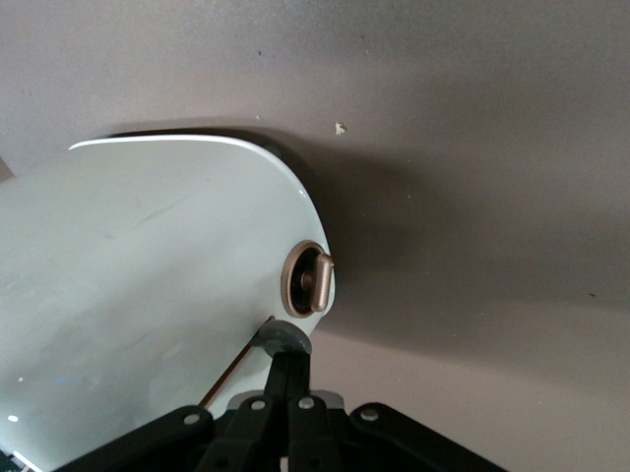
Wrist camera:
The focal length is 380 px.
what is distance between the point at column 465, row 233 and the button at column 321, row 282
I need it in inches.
Around 2.9 inches, point to point.
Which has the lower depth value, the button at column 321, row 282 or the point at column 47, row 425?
I'd say the point at column 47, row 425.
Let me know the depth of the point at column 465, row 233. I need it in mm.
Approximately 185 millimeters.
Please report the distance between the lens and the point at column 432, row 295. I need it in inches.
Approximately 8.6 inches.
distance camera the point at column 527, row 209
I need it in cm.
Roughly 16.3 centimeters from the viewpoint.
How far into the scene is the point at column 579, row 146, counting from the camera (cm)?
14.0 centimeters from the camera.
